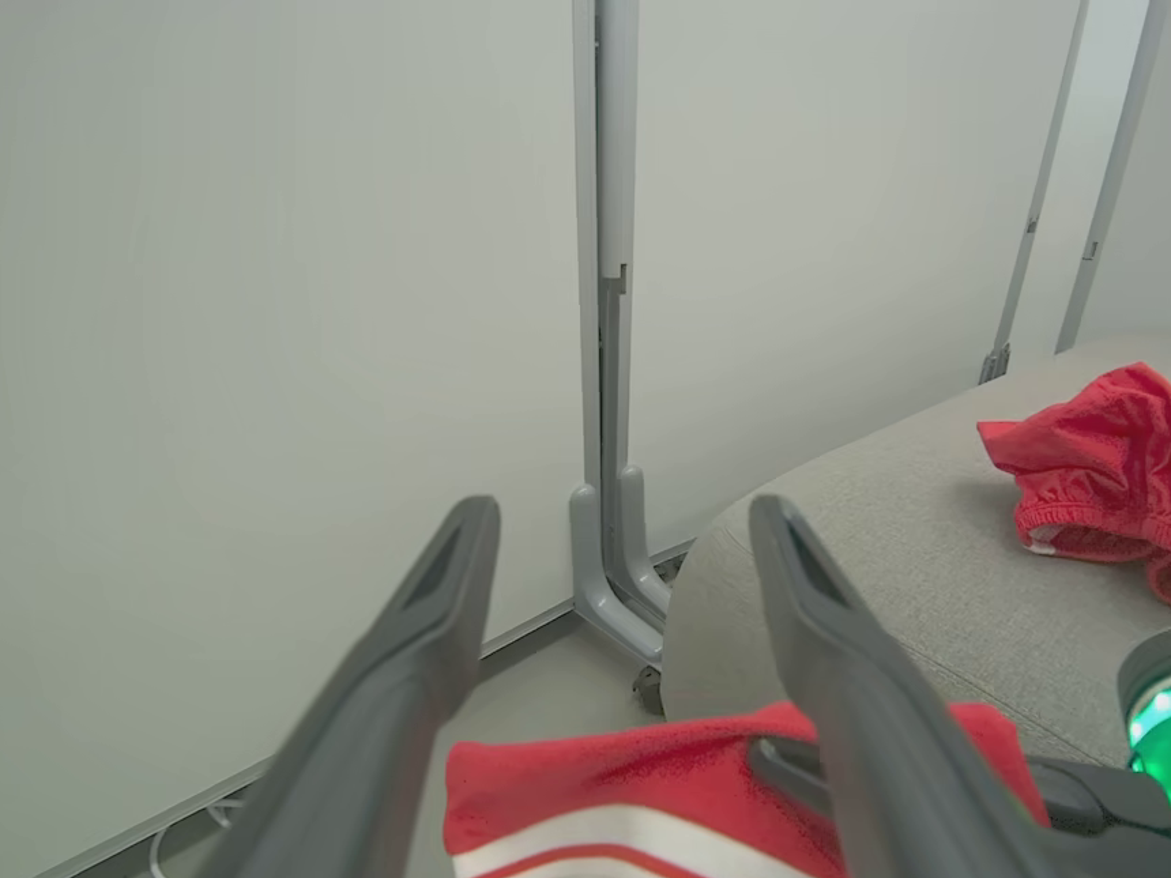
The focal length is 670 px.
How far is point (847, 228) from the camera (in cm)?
98.3
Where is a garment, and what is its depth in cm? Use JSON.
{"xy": [1139, 471], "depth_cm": 43.4}
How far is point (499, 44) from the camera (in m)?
0.56
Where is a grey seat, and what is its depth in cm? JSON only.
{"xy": [1017, 624], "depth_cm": 42.7}
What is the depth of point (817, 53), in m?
0.81
